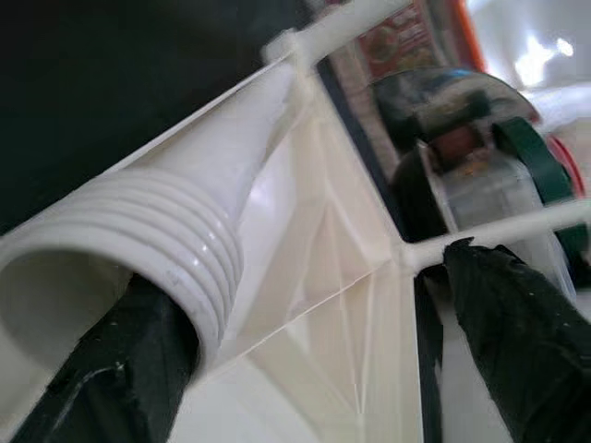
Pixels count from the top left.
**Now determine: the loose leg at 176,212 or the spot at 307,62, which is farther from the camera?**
The spot at 307,62.

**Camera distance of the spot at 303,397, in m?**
0.277 m.

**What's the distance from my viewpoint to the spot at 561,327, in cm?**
6.5 cm.

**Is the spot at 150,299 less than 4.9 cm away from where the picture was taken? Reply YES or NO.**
NO.

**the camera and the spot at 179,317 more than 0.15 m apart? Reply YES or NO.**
NO.

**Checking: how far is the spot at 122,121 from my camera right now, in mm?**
220 mm.

